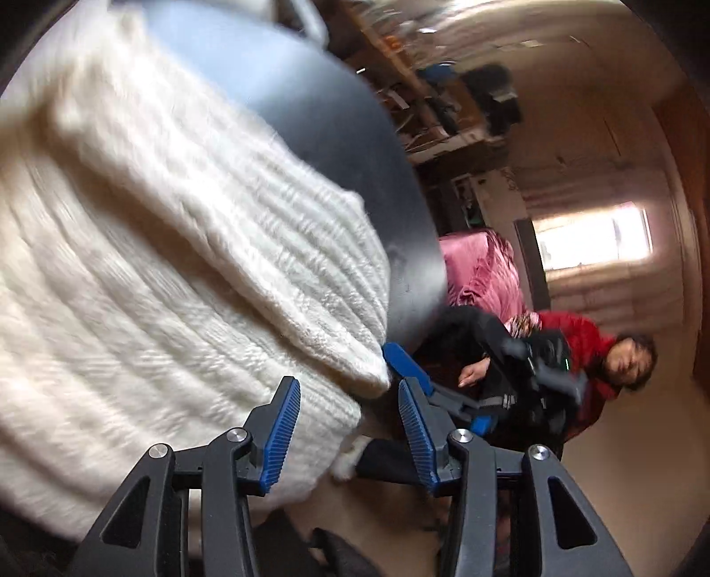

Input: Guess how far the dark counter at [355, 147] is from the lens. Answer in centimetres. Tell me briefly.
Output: I'd say 30.9 cm.
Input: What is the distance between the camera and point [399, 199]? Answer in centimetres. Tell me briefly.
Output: Depth: 38.1 cm.
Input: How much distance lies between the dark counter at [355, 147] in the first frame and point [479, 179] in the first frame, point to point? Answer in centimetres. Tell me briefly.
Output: The distance is about 234.9 cm.
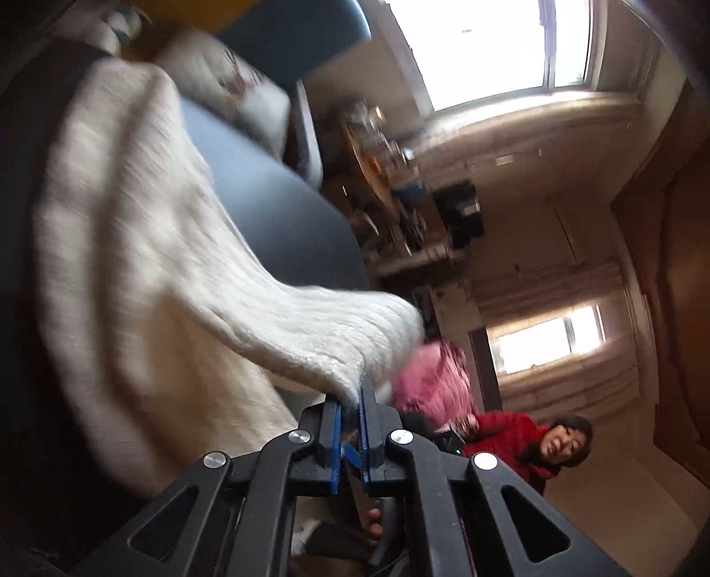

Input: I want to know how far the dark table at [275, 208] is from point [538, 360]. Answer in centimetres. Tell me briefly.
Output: Approximately 289.7 cm.
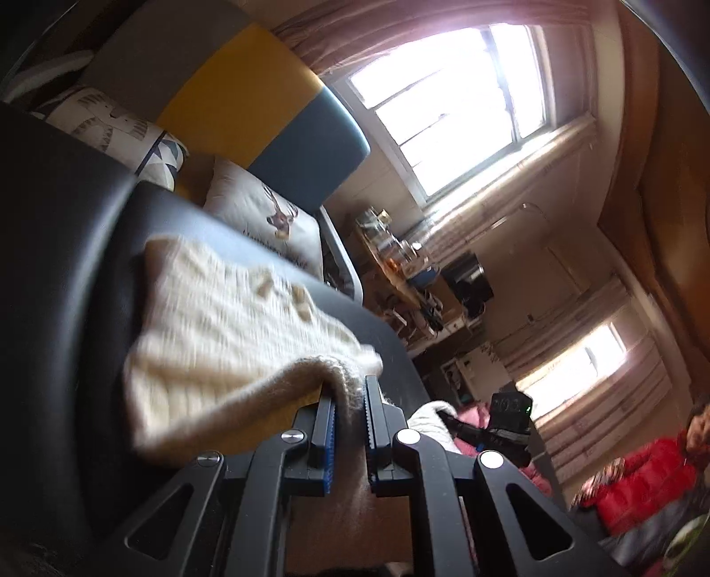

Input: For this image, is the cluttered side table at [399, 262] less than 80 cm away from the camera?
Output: Nope.
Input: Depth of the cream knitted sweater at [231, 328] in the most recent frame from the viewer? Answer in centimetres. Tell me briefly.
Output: Estimated at 28.3 cm.
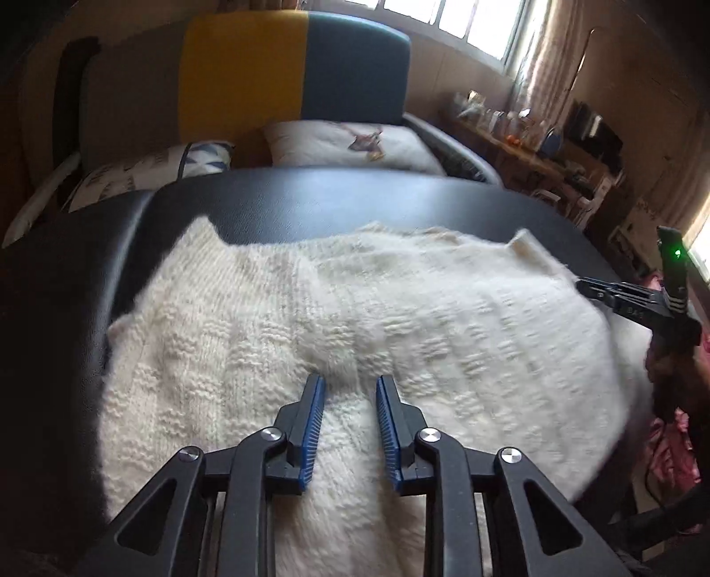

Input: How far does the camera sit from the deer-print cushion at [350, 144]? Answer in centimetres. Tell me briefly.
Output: About 65.9 cm from the camera.
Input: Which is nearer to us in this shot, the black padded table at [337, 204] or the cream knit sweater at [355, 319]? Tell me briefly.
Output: The closer one is the cream knit sweater.
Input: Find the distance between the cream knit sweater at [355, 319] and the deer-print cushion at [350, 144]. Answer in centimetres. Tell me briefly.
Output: Close to 69.0 cm.
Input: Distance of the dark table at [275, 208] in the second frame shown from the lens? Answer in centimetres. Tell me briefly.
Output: 36.5 cm from the camera.
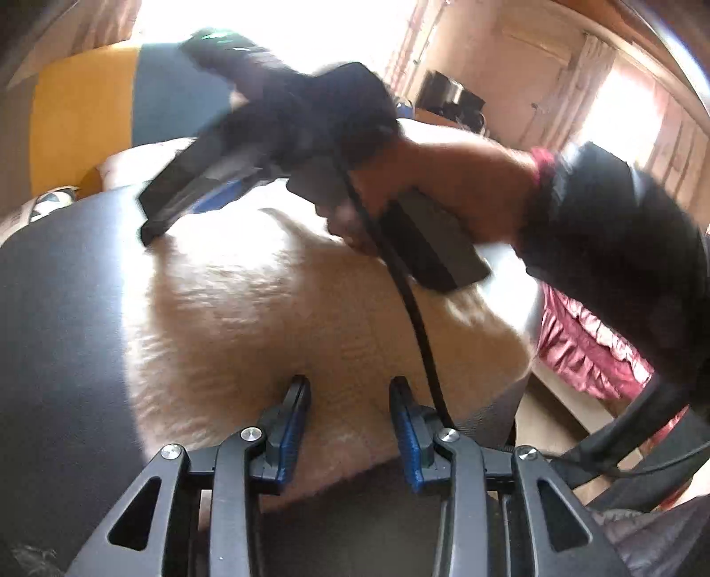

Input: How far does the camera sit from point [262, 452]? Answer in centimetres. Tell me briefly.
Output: It's roughly 7.6 cm from the lens.
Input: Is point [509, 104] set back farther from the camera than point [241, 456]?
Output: Yep.
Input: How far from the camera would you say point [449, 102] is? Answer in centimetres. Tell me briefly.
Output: Approximately 173.8 cm.
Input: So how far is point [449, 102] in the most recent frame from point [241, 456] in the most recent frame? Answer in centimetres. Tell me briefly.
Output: About 260.4 cm, straight-line.
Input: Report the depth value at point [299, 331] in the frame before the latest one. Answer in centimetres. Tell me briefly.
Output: 13.2 cm from the camera.
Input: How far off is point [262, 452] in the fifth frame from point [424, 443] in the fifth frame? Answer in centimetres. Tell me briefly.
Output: Best guess: 5.1 cm.
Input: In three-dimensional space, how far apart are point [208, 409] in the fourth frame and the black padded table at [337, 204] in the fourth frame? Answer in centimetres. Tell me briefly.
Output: 25.6 cm
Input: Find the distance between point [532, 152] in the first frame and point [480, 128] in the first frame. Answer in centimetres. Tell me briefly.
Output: I get 82.9 cm.
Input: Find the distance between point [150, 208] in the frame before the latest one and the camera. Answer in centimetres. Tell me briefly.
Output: It's about 25.7 cm away.
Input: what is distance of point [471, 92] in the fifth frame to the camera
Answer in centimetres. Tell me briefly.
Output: It's roughly 179.5 cm from the lens.
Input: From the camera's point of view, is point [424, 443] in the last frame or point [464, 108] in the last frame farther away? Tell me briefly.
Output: It would be point [464, 108] in the last frame.
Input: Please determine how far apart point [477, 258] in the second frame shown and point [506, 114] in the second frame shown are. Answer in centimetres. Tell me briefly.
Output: I'd say 162.1 cm.
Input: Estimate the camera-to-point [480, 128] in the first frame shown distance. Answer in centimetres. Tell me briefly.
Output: Roughly 141.4 cm from the viewpoint.
